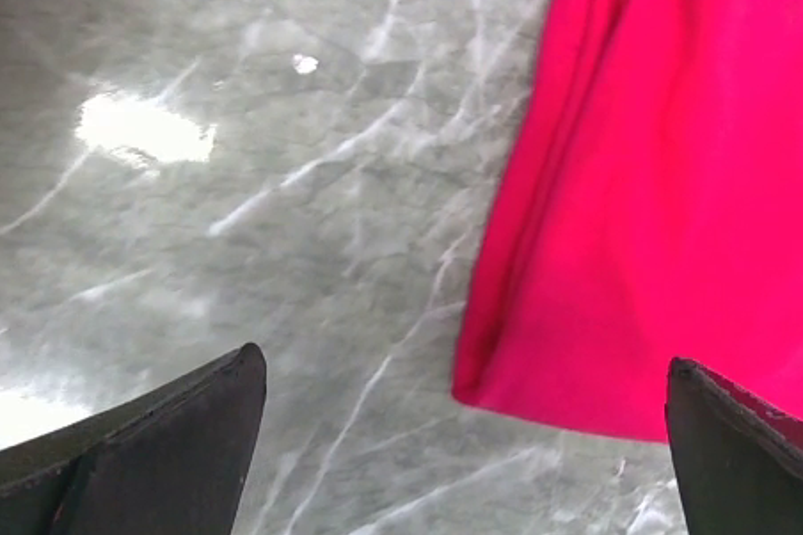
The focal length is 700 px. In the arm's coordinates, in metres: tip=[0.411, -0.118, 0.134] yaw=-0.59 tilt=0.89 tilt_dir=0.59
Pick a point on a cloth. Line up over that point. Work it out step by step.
Cloth: at (745, 114)
Where the gripper would land: (341, 311)
Gap right in the picture ~ 0.169 m
Gap up in the picture ~ 0.082 m
Picture right, in the arm's axes = (cos(yaw), sin(yaw)) = (cos(-0.59), sin(-0.59)) = (0.831, -0.556)
Picture up, in the arm's axes = (-sin(yaw), cos(yaw)) = (0.556, 0.831)
Move = gap right * picture right + gap up * picture up = 0.169 * (0.831, -0.556) + 0.082 * (0.556, 0.831) = (0.186, -0.026) m
New position = tip + move = (0.411, -0.118) + (0.186, -0.026) = (0.597, -0.144) m
Length of the move = sqrt(0.186**2 + (-0.026)**2) = 0.188 m
Lined up to begin with (within 0.02 m)? 0.188 >= 0.02, so no
